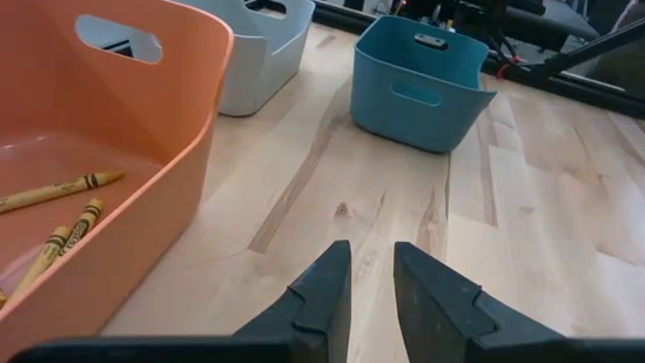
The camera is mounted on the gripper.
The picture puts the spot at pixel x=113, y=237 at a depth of 0.154 m.
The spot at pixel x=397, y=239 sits 0.280 m from the camera.
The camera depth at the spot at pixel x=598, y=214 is 0.357 m.
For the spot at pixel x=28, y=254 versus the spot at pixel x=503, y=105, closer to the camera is the spot at pixel x=28, y=254.
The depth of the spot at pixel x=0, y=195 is 0.241 m.
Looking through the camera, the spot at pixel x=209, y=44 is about 0.225 m away.
